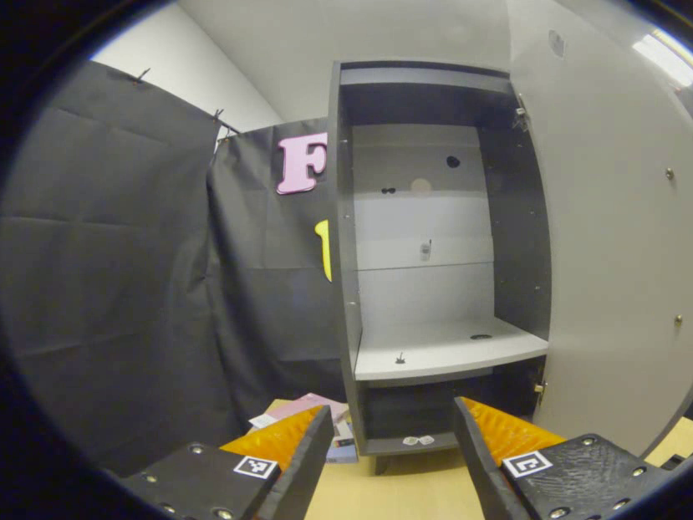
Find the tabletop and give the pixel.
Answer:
[395, 503]

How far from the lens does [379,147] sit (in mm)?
683

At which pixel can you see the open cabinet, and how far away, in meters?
(437, 236), 0.669 meters

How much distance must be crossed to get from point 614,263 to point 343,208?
1.423ft

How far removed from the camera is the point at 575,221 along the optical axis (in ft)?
0.982

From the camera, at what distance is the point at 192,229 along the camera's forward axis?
3.308 ft

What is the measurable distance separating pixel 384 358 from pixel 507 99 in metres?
0.704

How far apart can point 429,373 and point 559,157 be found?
0.474 meters

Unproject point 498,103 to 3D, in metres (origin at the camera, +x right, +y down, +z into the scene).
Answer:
(0.354, -0.447, 0.471)

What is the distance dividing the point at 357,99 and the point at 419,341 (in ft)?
2.103

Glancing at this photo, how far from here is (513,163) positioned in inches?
18.92

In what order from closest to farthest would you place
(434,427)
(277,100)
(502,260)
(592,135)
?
(592,135) < (434,427) < (502,260) < (277,100)

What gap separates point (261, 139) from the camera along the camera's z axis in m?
1.191

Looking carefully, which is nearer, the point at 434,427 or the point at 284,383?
the point at 434,427

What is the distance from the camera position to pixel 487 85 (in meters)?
0.419

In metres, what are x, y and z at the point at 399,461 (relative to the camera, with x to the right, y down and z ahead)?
(0.103, 0.557, 0.467)

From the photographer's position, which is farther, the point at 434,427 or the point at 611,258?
the point at 434,427

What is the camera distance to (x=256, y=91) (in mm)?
2010

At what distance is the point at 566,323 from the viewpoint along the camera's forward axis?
12.58 inches
